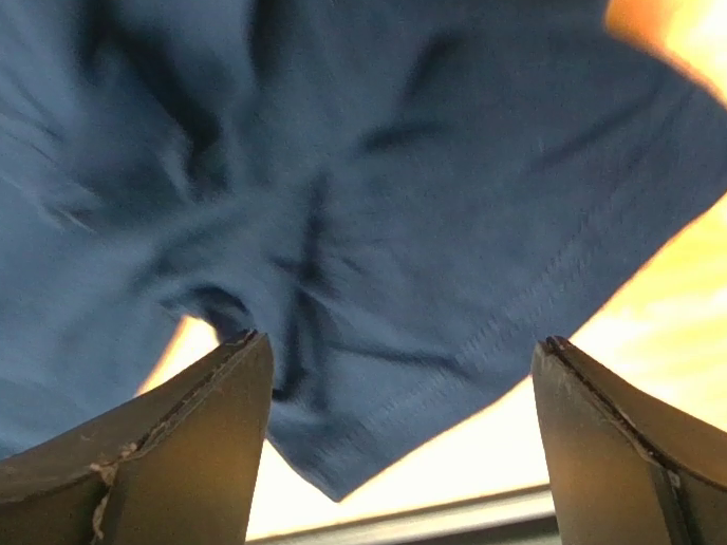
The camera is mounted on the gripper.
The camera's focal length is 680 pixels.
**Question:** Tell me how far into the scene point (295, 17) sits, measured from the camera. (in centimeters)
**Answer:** Around 16.3 cm.

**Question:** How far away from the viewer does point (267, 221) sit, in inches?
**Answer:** About 7.8 in.

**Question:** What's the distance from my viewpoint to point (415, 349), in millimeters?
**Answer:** Around 210 mm.

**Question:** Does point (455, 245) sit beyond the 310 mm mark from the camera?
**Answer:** Nope.

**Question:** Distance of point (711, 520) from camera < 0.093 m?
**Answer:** Yep.

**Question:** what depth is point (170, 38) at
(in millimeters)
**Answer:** I'd estimate 176 mm.

